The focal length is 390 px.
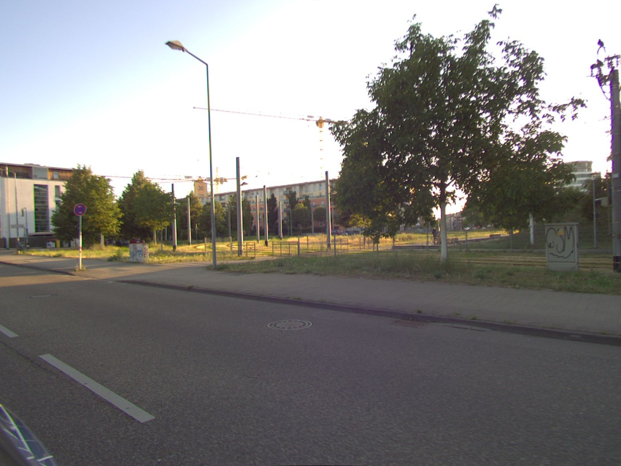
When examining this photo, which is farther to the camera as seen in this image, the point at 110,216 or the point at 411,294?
the point at 110,216

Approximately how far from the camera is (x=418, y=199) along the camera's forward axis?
11.7 metres

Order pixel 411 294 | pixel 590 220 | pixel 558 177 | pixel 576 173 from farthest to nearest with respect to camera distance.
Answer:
1. pixel 590 220
2. pixel 558 177
3. pixel 576 173
4. pixel 411 294

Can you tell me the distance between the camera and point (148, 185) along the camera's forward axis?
5250 centimetres

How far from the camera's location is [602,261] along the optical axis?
1554 cm

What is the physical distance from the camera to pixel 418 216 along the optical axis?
11619 mm

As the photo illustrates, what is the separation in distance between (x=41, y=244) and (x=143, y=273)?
6376cm

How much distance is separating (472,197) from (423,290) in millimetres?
5509

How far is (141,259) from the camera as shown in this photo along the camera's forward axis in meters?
21.3

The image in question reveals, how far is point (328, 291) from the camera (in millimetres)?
9784

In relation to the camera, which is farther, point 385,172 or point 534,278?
point 385,172

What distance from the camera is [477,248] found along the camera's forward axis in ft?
86.7

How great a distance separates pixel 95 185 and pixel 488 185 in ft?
146

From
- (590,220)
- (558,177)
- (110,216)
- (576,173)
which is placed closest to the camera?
(576,173)

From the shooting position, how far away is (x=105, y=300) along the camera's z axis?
10.1m

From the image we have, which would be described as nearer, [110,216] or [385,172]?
[385,172]

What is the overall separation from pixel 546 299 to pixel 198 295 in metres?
8.26

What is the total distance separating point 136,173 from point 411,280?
192 ft

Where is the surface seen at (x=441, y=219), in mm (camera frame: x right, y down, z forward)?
(4491, -436, 13066)

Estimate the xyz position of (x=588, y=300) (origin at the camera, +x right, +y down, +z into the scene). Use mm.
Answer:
(5310, 1255, 7235)

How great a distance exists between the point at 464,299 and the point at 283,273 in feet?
23.7

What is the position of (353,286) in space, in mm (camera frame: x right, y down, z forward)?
(1167, 1376, 10295)

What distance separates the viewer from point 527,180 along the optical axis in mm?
9876
